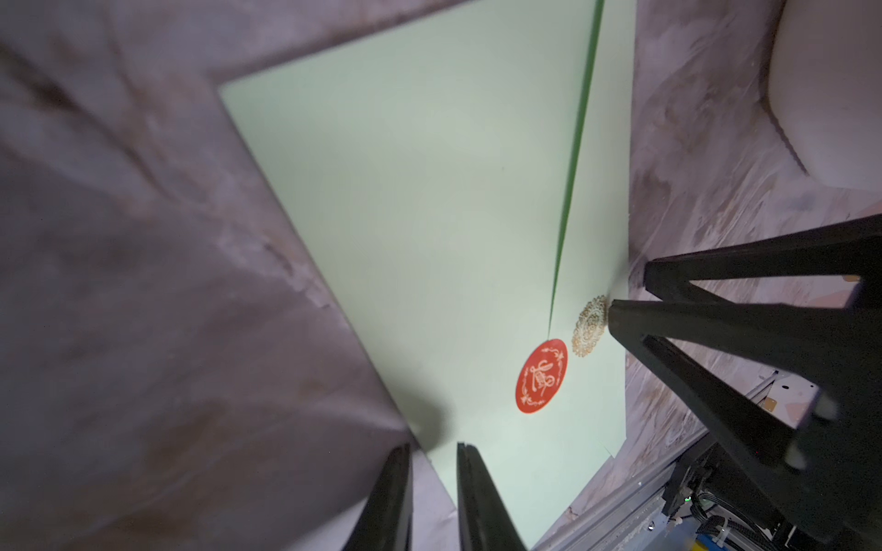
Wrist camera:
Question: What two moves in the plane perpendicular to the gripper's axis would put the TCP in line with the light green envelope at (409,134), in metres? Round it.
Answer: To center the light green envelope at (409,134) on the tool axis, the gripper moves 0.01 m left and 0.08 m up.

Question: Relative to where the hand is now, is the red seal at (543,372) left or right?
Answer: Relative to the gripper, the red seal at (543,372) is on the right.

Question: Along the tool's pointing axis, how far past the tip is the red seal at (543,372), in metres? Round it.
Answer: Along the gripper's pointing direction, the red seal at (543,372) lies ahead of the fingertips by 0.03 m.

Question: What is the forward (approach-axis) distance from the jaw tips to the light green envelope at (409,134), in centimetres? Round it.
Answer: Along the tool axis, the light green envelope at (409,134) sits beyond the tool tip by 1 cm.

